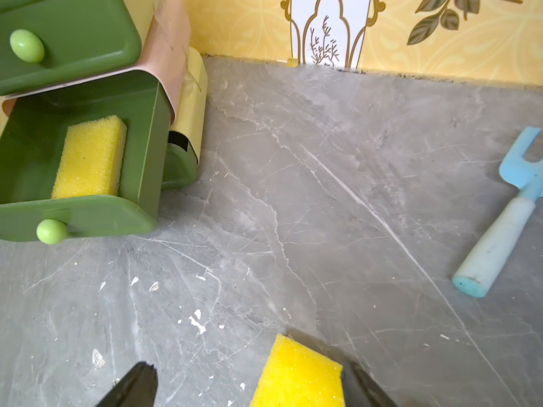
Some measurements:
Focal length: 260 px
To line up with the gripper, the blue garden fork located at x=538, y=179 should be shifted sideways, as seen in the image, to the left.
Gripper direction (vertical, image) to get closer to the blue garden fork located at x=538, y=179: up.
